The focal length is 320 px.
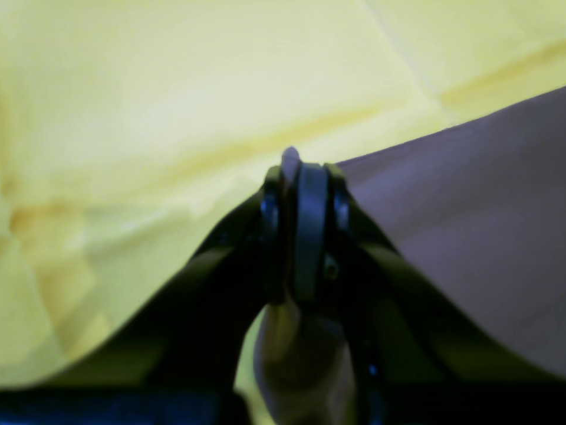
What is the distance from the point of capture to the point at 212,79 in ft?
0.625

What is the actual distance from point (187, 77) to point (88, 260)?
0.370 ft

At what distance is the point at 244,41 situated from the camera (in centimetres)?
20.3

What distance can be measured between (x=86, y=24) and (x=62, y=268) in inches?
5.55

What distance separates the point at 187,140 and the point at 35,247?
85 millimetres

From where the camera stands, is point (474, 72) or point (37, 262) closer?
point (37, 262)

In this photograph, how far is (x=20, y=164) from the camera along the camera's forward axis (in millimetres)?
155

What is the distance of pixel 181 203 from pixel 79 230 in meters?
0.046

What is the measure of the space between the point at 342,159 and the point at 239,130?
0.062 m

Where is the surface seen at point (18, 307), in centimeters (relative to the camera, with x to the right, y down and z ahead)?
(-11.1, 4.0, 13.8)

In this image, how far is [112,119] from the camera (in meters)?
0.171

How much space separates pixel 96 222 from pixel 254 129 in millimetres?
93

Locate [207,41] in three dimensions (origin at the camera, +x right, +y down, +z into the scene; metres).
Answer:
(-0.046, -0.105, 0.199)

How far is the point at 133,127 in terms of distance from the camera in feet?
0.565

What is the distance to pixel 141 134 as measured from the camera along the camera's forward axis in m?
0.172

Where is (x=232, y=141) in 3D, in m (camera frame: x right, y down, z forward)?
(-0.028, -0.039, 0.179)

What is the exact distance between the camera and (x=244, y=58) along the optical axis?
19.8 cm

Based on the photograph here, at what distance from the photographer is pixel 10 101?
164 mm

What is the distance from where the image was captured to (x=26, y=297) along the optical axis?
5.48 inches

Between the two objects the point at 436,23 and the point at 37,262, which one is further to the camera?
the point at 436,23
